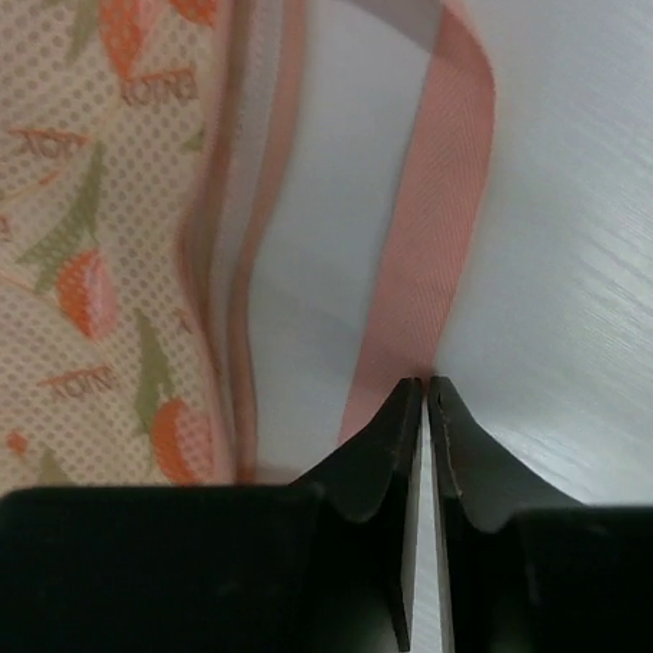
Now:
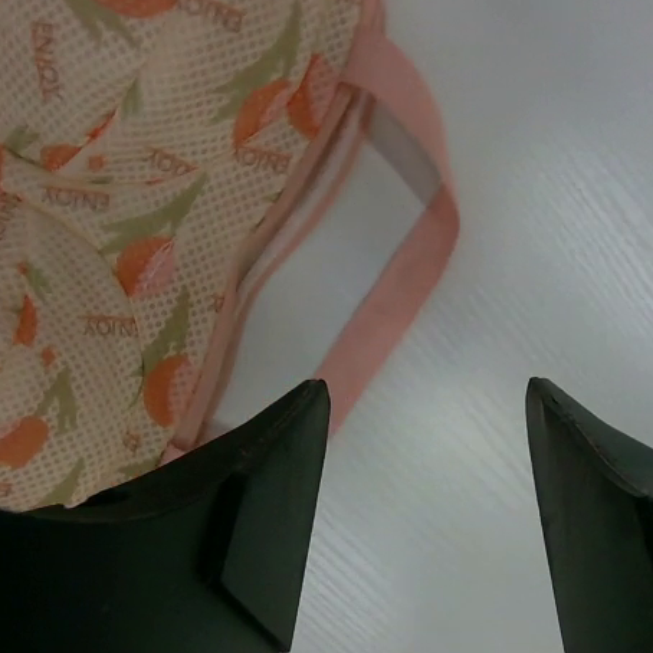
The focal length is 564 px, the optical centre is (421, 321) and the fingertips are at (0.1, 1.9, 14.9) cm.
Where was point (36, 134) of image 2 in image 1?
out of view
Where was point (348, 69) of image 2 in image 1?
out of view
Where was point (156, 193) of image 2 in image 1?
[54, 193]
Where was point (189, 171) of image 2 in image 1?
[82, 146]
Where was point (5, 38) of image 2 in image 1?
out of view
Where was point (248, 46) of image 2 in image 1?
out of view
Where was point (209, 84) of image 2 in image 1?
out of view
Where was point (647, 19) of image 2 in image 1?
out of view
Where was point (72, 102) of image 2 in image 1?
out of view
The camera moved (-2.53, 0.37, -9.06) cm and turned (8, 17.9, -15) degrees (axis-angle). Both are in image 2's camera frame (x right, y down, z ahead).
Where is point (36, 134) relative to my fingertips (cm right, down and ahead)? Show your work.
In image 1: out of view, so can't triangulate
Depth ≈ 19.1 cm
Right of the camera ≈ -13.2 cm
Down from the camera ≈ -6.4 cm
From the fingertips = (right, down, depth) − fingertips = (-13.2, -6.4, 19.1) − (0.1, 1.9, 14.9) = (-13.3, -8.3, 4.2) cm
Between the fingers? no
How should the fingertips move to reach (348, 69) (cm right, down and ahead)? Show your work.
In image 1: out of view, so can't triangulate
Depth ≈ 19.8 cm
Right of the camera = (x − centre x) × depth / focal length = (348 − 421) × 19.8 / 564 = -2.6 cm
Down from the camera = (y − centre y) × depth / focal length = (69 − 321) × 19.8 / 564 = -8.8 cm
From the fingertips = (right, down, depth) − fingertips = (-2.6, -8.8, 19.8) − (0.1, 1.9, 14.9) = (-2.7, -10.7, 4.9) cm
Between the fingers? no
